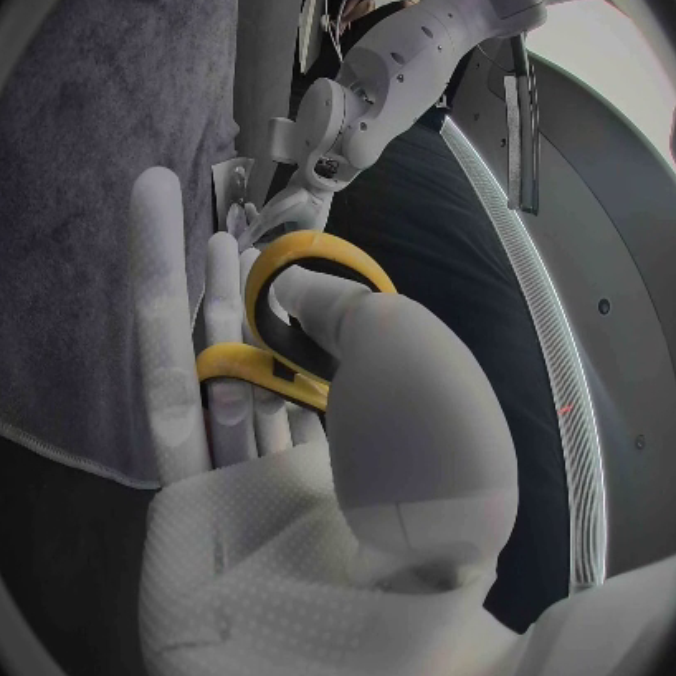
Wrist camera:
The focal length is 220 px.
How far does point x=503, y=194 lie from the point of view of this shot?
128 cm.
What's the distance from my viewpoint to point x=465, y=195?
147 cm.
As seen in the photo, which lies farther from the camera: point x=428, y=199 or point x=217, y=154?
Point x=428, y=199.
Please tell me the depth of point x=471, y=261 as seen from the camera.
119 cm.
